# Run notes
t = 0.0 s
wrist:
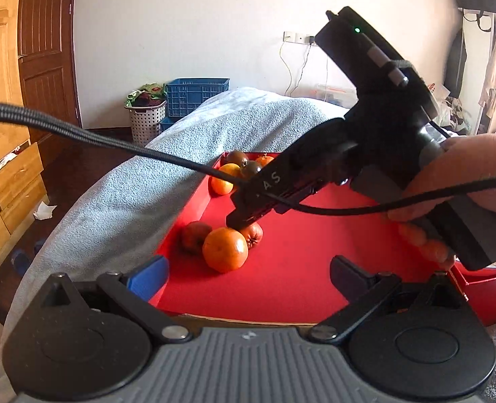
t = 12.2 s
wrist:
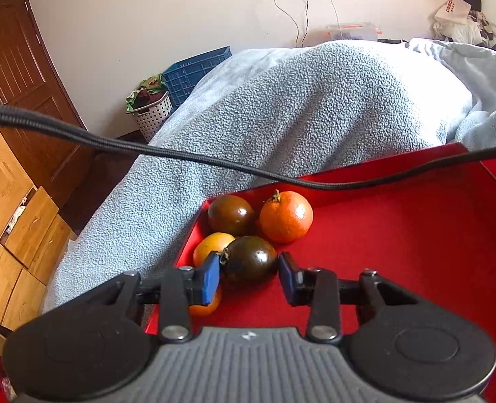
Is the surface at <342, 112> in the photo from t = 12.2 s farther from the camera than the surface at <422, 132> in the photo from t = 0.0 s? yep
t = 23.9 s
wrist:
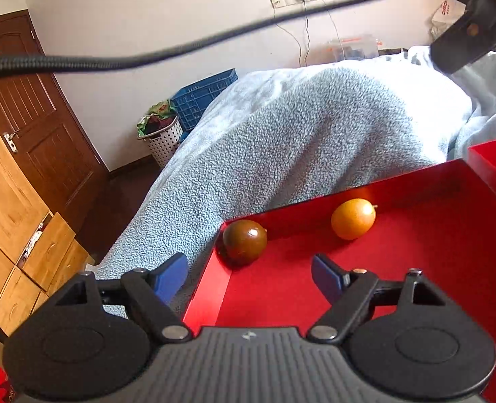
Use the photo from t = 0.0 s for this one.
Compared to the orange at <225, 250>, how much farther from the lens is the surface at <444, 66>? 4.8 feet
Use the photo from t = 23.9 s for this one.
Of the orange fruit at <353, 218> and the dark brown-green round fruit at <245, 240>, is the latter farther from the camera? yep
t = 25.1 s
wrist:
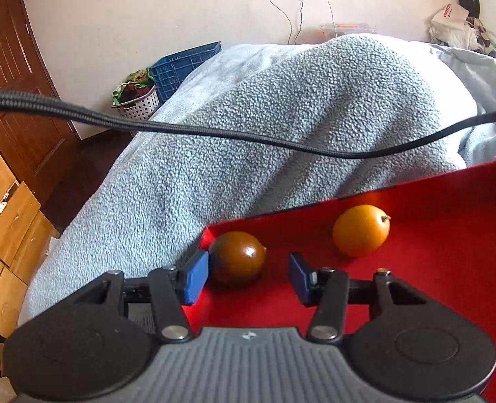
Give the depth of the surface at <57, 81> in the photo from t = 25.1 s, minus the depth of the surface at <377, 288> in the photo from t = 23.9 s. 4.9 feet
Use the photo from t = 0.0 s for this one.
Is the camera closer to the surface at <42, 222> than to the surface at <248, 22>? yep
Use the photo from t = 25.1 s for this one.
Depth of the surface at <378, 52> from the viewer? 0.5 feet
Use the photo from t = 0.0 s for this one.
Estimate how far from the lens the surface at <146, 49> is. 5.9 feet
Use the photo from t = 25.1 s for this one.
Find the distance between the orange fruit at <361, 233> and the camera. 0.5 feet
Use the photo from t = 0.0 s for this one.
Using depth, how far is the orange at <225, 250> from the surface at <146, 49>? 7.4 feet
